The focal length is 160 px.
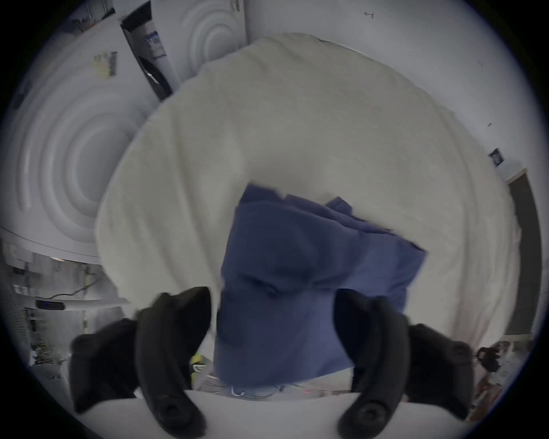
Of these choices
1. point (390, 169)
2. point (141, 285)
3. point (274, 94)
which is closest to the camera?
point (141, 285)

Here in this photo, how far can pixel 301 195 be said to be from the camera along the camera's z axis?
0.21m

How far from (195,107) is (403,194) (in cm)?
42.5

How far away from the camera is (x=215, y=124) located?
0.796 feet

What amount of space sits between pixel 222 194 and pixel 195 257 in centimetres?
9.2

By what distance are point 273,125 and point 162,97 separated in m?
0.46

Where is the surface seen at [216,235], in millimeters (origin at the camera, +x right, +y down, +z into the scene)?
(-75, 19, 199)

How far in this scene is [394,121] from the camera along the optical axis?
10.13 inches

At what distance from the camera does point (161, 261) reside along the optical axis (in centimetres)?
19.5

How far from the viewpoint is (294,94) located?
26.4 cm

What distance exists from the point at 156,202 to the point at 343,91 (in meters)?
0.44

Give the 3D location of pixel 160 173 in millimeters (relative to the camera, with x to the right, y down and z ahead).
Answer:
(-192, -79, 223)

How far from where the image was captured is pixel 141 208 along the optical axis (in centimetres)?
21.1

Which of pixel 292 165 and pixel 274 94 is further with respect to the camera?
pixel 274 94

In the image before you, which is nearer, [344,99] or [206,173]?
[206,173]

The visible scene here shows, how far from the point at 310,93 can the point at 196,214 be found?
0.32 m

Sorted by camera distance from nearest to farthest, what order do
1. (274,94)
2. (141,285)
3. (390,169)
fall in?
(141,285)
(390,169)
(274,94)

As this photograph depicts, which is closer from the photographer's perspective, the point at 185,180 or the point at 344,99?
the point at 185,180

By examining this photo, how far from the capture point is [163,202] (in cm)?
21.1

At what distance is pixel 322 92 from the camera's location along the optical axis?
26.9 cm

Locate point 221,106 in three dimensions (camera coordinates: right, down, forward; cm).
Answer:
(-10.5, -22.2, 25.5)

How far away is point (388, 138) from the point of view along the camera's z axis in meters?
0.24

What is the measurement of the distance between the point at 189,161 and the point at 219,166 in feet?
0.19
